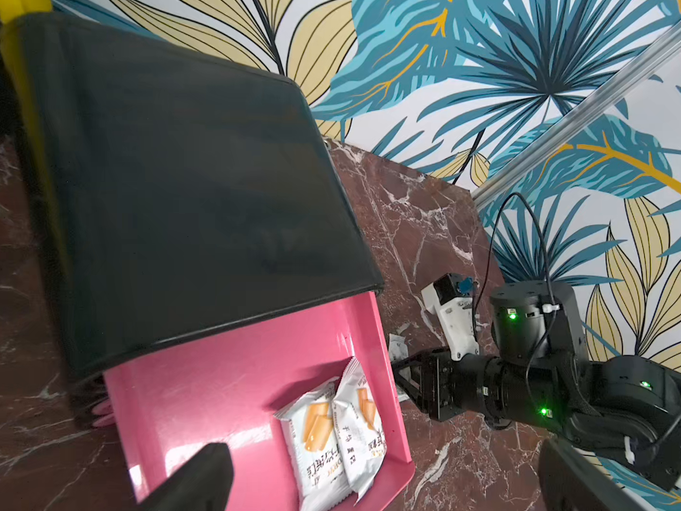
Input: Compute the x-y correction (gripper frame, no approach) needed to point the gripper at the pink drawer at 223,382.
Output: left 10.3 cm, down 6.6 cm
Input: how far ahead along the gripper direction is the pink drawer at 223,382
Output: 9.4 cm
